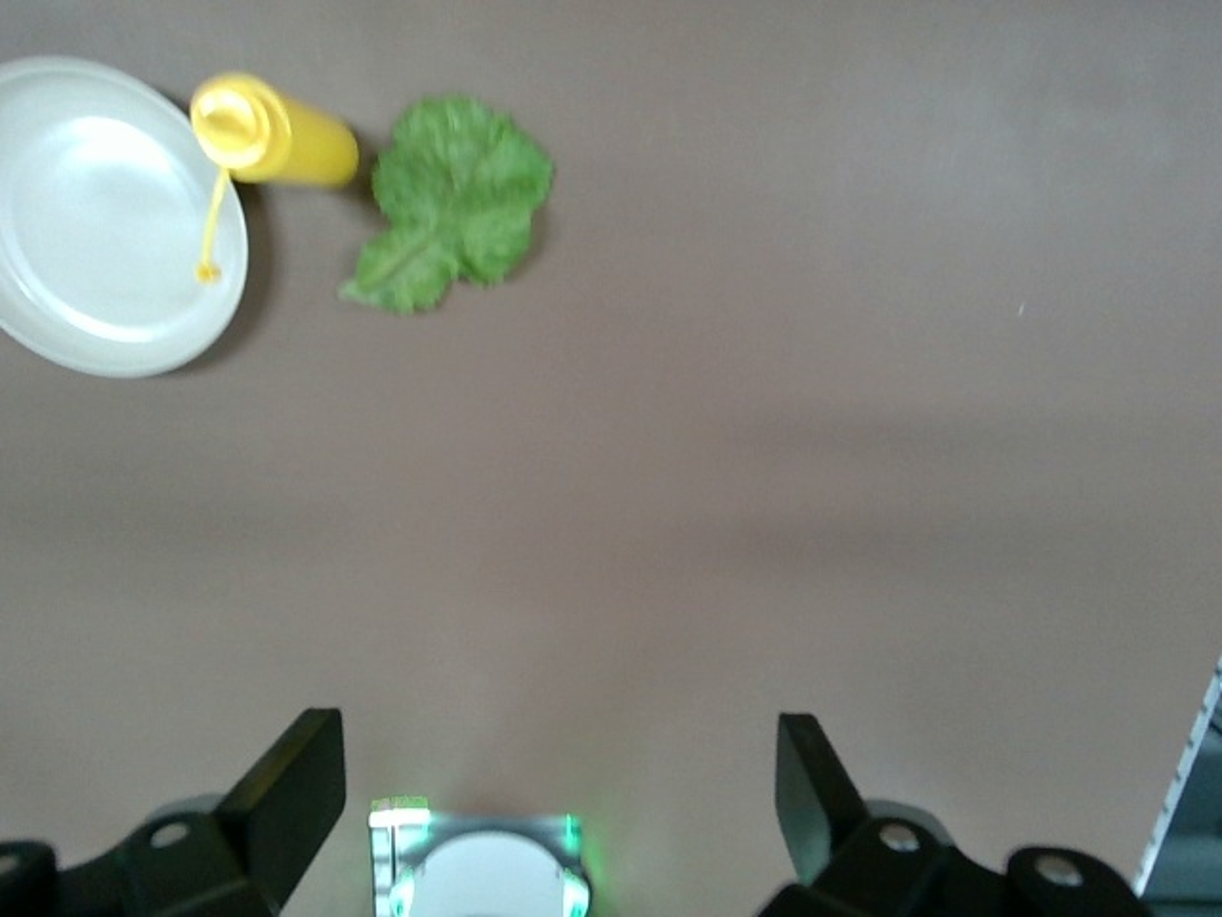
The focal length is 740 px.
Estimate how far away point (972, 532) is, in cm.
60.9
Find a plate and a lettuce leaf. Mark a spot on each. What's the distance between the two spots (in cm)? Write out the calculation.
Plate: pixel (107, 180), depth ≈ 49.9 cm
Lettuce leaf: pixel (461, 180), depth ≈ 50.0 cm
Offset in the image plane ≈ 24.2 cm
Depth offset = 50.0 - 49.9 = 0.1 cm
Total distance = √(offset in the image plane² + depth offset²) = √(24.2² + 0.1²) = 24.2 cm
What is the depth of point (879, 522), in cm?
60.3
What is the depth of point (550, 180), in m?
0.51
